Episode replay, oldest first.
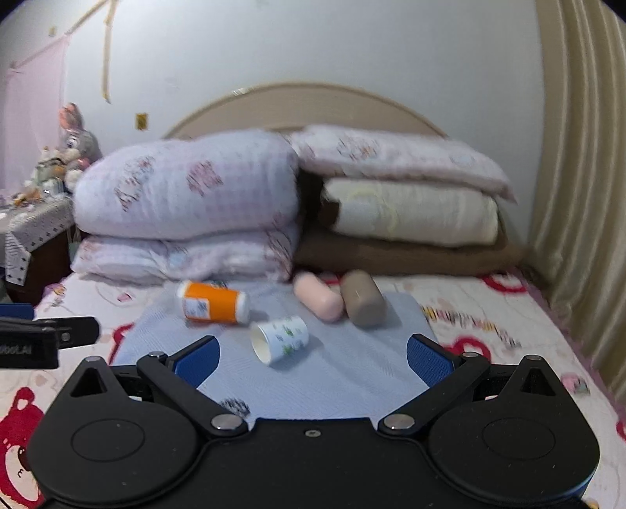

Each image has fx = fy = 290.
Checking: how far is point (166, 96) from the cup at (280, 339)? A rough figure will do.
Roughly 1214 millimetres.
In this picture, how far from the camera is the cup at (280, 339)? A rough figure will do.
It's about 434 millimetres away.
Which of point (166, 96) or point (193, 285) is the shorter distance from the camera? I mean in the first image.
Should be point (193, 285).
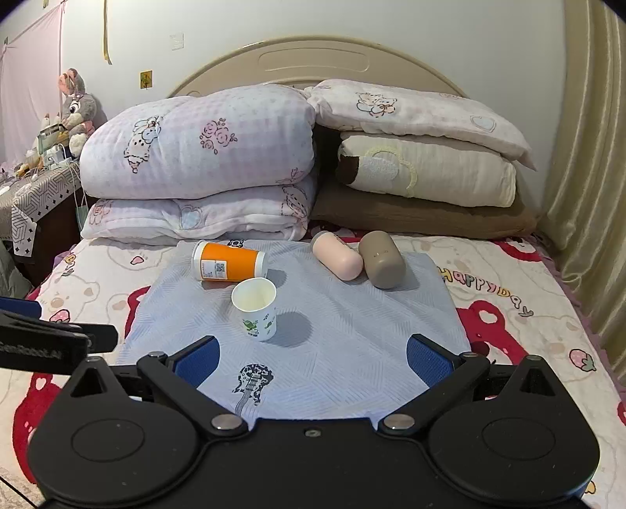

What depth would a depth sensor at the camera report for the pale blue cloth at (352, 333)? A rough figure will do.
The depth is 450 millimetres.
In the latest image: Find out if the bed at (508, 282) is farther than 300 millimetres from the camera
Yes.
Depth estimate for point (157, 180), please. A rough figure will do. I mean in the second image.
Roughly 566 millimetres from the viewpoint.
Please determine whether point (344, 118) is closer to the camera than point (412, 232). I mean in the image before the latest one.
No.
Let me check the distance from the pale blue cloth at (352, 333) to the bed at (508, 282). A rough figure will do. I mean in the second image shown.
424 millimetres or so.
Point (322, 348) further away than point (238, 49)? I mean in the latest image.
No.
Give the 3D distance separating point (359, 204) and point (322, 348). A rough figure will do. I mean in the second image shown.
Just about 394 millimetres.
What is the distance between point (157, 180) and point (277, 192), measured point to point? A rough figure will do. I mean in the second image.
Estimated: 278 millimetres.
